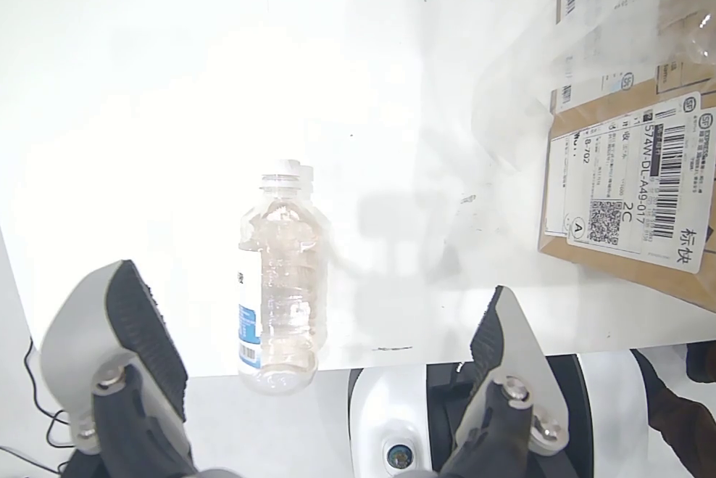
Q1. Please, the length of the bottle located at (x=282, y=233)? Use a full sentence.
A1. Lengthwise, the bottle located at (x=282, y=233) comes in at around 18.9 cm.

